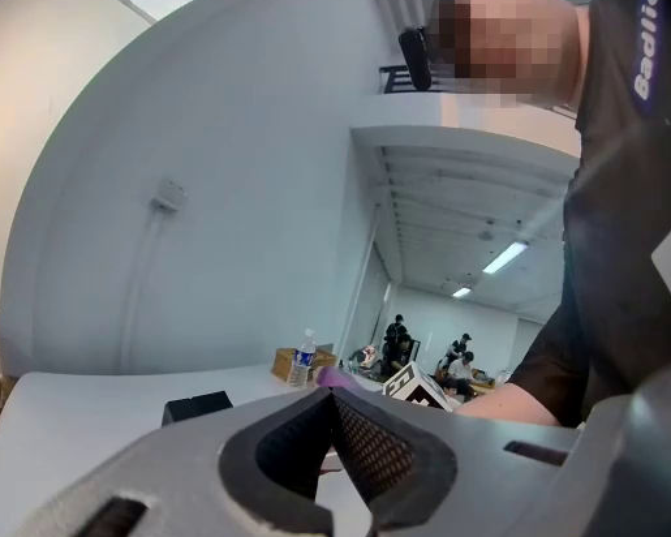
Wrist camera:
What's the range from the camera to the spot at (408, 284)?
Close to 483.5 cm.
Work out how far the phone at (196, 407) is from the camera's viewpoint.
I'd say 22.9 cm.
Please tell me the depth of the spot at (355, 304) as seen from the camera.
Somewhere near 215.5 cm.
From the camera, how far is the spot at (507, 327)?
Roughly 380.4 cm from the viewpoint.
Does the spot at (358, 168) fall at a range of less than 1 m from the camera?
No.
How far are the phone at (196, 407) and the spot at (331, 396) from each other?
It's about 30.6 cm.
